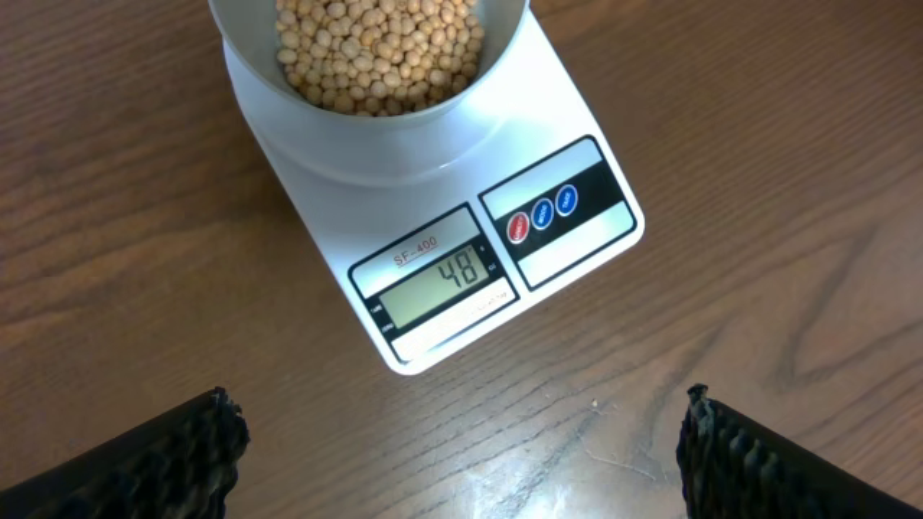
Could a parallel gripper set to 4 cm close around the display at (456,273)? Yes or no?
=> yes
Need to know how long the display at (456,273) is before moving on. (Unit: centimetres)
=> Around 5.0 cm, longest side.
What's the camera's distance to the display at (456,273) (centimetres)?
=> About 23.1 cm.
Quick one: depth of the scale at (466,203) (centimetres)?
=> Depth: 23.0 cm.
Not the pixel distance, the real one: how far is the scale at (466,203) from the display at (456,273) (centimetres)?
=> They're about 3.4 cm apart.
